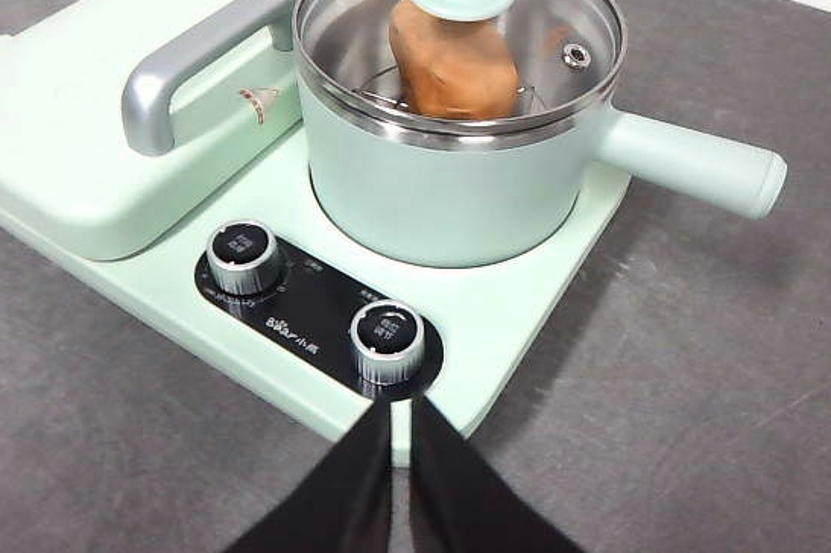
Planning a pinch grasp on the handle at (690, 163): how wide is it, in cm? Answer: 3 centimeters.
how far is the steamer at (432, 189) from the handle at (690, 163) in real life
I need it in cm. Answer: 12 centimeters.
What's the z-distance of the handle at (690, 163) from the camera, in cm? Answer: 32 centimeters.
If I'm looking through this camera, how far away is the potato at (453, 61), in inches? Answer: 13 inches.
